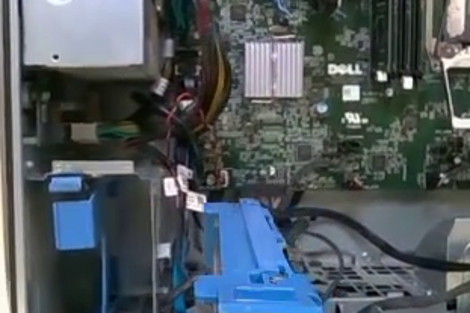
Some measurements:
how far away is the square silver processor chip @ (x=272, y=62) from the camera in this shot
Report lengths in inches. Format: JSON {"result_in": 18.2}
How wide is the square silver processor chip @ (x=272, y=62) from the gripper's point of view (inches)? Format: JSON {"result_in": 1.7}
